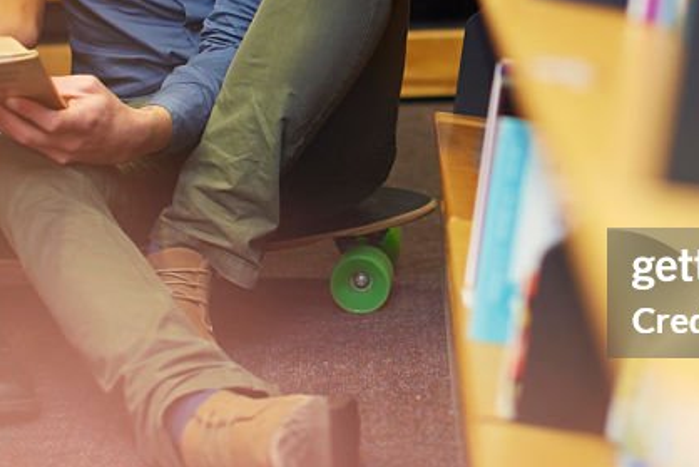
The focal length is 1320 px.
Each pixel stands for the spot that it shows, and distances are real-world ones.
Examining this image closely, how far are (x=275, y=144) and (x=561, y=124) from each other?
1.00m

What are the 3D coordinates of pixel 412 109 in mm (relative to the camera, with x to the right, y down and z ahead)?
(147, -290, 3087)

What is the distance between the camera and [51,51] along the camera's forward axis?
10.4 ft

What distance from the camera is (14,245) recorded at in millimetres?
1500

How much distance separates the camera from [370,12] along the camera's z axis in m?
1.58

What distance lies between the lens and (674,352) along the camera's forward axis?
619 mm

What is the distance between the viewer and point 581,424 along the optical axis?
0.95m

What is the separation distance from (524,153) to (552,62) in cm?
35

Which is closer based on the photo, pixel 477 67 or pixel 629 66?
pixel 629 66

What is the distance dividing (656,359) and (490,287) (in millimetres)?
567

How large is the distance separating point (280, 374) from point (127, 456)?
0.78ft

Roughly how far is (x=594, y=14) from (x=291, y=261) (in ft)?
3.95

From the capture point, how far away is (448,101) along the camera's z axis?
125 inches

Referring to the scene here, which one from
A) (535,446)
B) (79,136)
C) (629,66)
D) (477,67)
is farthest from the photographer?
(477,67)

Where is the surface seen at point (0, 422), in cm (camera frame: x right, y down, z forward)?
(-37, 20, 148)

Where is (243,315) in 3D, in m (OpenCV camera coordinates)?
(-0.14, 0.11, 1.77)

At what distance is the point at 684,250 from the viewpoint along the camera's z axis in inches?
22.6

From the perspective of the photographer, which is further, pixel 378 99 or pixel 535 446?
pixel 378 99

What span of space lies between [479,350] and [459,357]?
10 cm

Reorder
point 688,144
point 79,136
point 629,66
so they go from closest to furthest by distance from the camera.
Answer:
point 688,144
point 629,66
point 79,136

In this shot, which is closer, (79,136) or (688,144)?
(688,144)

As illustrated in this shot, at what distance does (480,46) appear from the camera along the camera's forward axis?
1693 mm

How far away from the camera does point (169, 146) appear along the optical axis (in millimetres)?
1599
